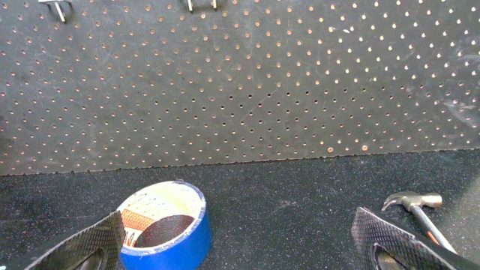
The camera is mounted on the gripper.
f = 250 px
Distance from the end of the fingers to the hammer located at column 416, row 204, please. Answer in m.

0.26

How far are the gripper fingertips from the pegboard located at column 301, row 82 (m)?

0.26

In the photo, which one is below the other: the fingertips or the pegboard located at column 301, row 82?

The fingertips.

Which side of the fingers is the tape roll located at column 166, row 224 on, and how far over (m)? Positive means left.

+0.08

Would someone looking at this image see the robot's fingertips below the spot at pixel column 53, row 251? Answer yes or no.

No.

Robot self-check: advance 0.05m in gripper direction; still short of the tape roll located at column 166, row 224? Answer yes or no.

Yes.

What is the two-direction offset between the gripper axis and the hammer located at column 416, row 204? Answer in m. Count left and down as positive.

-0.19, +0.11

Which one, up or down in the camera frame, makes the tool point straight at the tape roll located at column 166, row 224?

down

